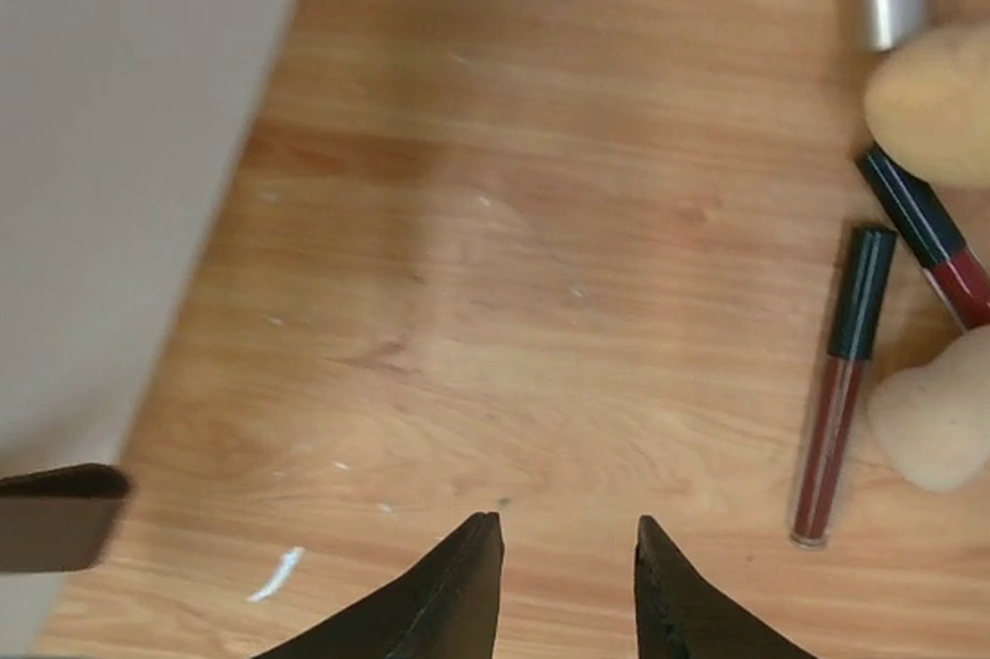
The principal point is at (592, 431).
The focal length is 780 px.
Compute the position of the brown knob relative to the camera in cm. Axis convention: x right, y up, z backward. (-10.8, -1.6, -14.5)
